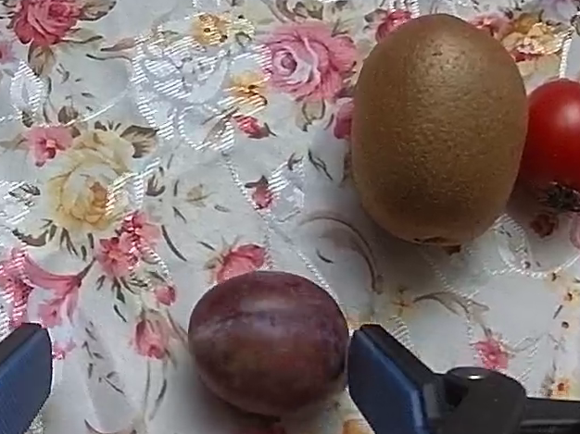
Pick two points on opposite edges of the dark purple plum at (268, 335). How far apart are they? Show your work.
Real span ≈ 3.4 cm
Edges: (255, 414), (279, 271)
Span in the image = √((279 − 255)² + (414 − 271)²) = 145 px
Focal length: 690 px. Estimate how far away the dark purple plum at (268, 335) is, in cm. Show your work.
Depth = focal length × real span ÷ span in the image = 690 × 3.4 ÷ 145 = 16.2 cm
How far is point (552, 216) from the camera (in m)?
0.19
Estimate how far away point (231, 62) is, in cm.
20.3
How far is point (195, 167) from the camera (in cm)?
19.3
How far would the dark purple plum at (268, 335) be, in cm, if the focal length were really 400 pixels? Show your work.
Depth = focal length × real span ÷ span in the image = 400 × 3.4 ÷ 145 = 9.4 cm
